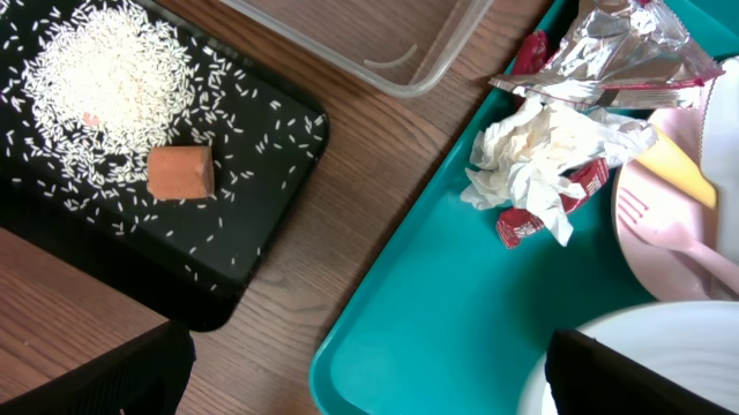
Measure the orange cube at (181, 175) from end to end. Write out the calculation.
Real size ≈ 3.7 cm
Edges: (181, 146), (181, 200)
Apparent size = 200 − 146 = 54 px
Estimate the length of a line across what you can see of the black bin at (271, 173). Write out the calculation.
Real size ≈ 19.0 cm
Edges: (62, 258), (190, 24)
Apparent size = √((190 − 62)² + (258 − 24)²) = 267 px
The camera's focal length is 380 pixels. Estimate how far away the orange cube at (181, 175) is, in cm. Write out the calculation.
Depth = focal length × real size ÷ apparent size = 380 × 3.7 ÷ 54 = 26.0 cm
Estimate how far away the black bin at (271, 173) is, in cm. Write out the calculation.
Depth = focal length × real size ÷ apparent size = 380 × 19.0 ÷ 267 = 27.0 cm
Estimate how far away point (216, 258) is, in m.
0.295
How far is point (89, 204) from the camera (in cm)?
29.2
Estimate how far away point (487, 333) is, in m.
0.296
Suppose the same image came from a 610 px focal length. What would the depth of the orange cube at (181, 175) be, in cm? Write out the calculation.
Depth = focal length × real size ÷ apparent size = 610 × 3.7 ÷ 54 = 41.8 cm
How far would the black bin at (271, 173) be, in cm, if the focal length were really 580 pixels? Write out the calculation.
Depth = focal length × real size ÷ apparent size = 580 × 19.0 ÷ 267 = 41.3 cm
